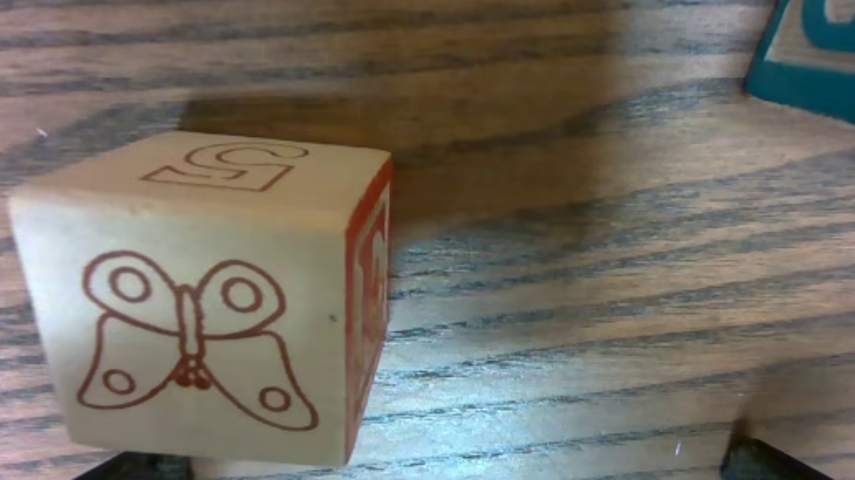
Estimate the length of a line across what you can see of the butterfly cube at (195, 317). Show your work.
Actual span ≈ 3.9 cm
Edges: (186, 454), (207, 135)
Span in the image = sqrt((207 - 186)^2 + (454 - 135)^2) = 320 px
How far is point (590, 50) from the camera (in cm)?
6.9
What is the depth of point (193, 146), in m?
0.07
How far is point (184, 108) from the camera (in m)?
0.07
